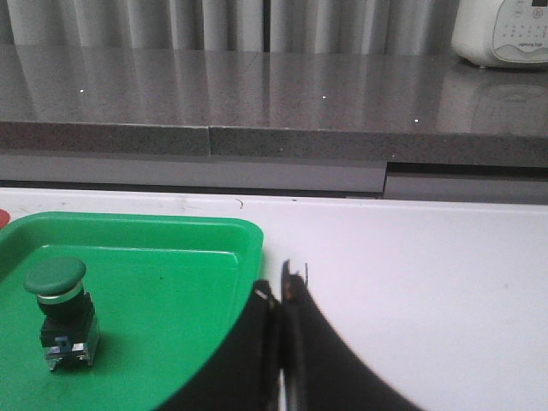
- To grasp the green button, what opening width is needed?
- 3.7 centimeters
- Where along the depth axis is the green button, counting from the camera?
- 28.3 centimeters
